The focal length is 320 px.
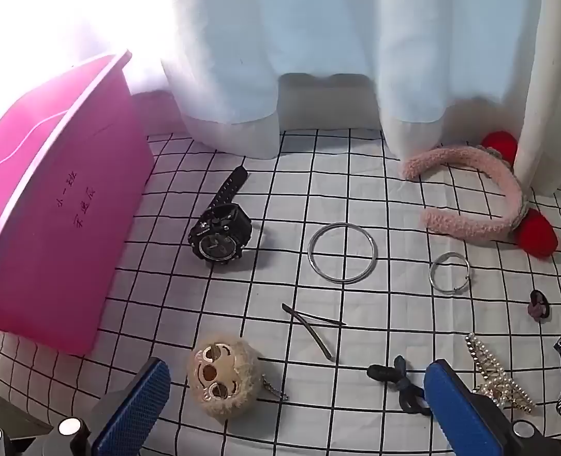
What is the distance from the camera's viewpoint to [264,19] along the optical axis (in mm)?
323

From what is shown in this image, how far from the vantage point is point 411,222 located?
348mm

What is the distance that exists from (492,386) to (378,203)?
241 mm

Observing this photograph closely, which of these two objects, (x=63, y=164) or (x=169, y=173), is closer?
(x=63, y=164)

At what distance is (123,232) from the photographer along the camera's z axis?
0.371 metres

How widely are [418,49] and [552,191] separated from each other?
30.1 cm

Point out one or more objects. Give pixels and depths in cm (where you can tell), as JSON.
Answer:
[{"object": "smaller ring", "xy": [451, 275]}, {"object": "dark hair tie", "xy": [396, 384]}, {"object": "checked tablecloth", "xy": [350, 438], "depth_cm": 22.9}, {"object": "large silver bangle", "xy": [343, 252]}, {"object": "dark hairpin", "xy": [307, 325], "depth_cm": 29.3}, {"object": "fluffy face keychain", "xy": [220, 373], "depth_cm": 23.9}]

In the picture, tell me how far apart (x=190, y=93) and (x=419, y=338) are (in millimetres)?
377

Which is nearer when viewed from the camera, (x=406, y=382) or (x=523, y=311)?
(x=406, y=382)

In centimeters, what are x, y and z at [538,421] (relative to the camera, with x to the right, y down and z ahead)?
(26.8, 18.9, 19.9)

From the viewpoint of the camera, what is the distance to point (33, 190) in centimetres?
19.6

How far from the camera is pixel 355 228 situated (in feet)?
1.151

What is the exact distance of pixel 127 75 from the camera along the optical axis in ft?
1.341

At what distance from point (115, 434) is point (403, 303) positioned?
28.9cm

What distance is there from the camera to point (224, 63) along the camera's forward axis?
310 millimetres

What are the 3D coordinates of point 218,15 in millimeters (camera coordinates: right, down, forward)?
(-64, -215, 262)

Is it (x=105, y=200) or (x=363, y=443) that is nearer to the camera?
(x=363, y=443)

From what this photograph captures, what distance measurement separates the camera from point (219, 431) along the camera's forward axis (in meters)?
0.244
